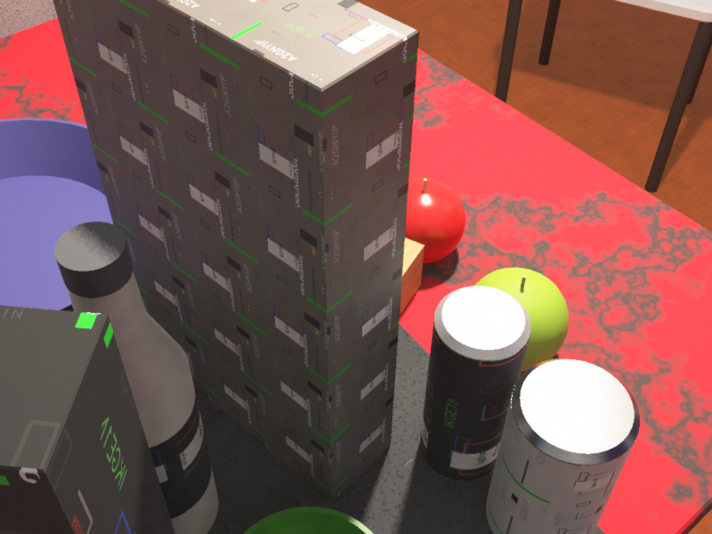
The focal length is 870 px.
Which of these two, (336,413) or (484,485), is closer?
(336,413)

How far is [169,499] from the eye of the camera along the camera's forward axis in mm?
476

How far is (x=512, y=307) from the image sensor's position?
0.48 metres

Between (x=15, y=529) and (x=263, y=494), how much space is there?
0.27 m

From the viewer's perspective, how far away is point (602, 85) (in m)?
2.25

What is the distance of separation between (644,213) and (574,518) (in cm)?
34.2

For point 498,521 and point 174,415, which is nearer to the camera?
point 174,415

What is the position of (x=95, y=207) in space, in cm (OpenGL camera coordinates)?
(-21.7, 4.9, -72.0)

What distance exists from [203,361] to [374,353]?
14.0 centimetres

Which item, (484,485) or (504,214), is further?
(504,214)

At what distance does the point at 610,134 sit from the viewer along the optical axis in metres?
2.11

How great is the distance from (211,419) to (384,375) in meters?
0.15

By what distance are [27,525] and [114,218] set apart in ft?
0.91

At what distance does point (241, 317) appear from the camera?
0.48 metres

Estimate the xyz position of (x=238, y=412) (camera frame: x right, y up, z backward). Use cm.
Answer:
(-7.7, -9.5, -56.7)

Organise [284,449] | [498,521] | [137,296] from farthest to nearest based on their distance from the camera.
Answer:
1. [284,449]
2. [498,521]
3. [137,296]

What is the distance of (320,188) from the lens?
35.3 cm

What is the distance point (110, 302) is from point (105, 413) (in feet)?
0.28

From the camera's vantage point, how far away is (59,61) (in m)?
0.88

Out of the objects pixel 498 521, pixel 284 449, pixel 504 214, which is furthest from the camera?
pixel 504 214

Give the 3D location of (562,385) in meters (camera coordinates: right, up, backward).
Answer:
(0.108, -0.062, -0.456)

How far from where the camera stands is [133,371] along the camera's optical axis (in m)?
0.41

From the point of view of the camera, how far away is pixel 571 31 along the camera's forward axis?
2.44 metres
